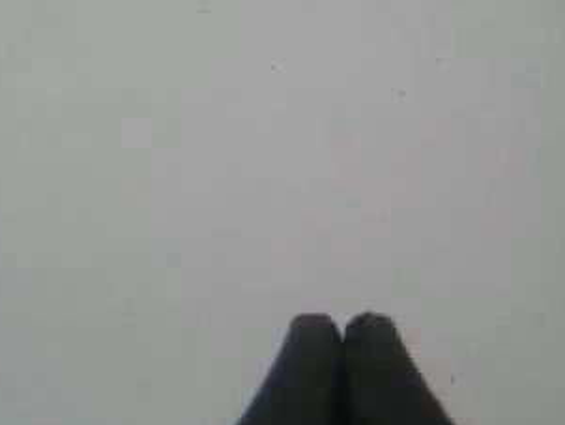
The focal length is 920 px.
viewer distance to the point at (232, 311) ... 14.3 inches
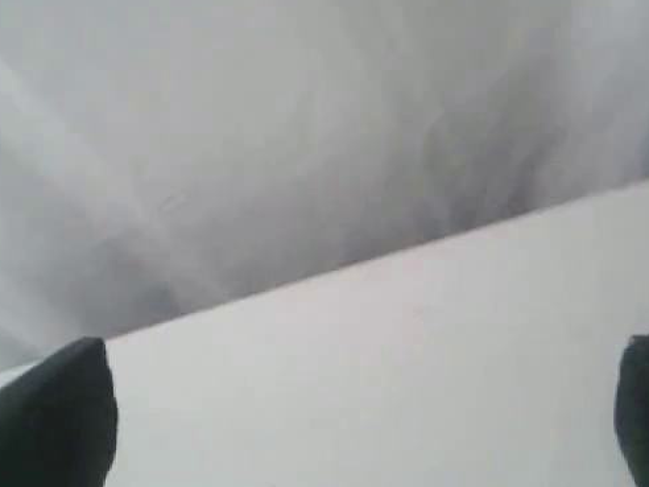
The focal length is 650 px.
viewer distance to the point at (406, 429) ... 19.1 inches
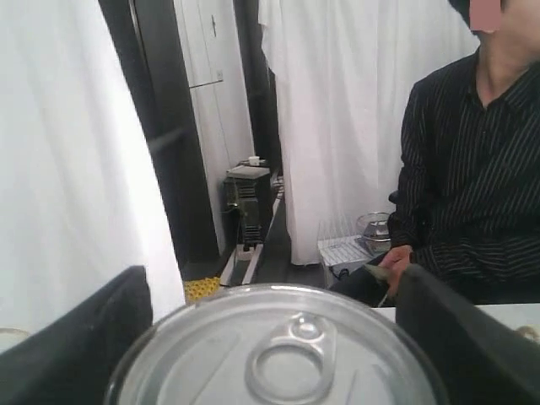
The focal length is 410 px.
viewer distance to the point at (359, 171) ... 88.0 inches
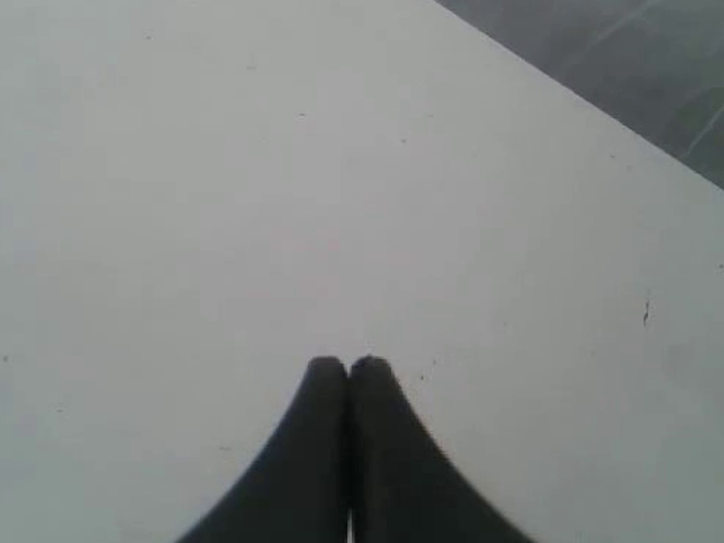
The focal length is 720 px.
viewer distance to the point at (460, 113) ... 22.2 inches
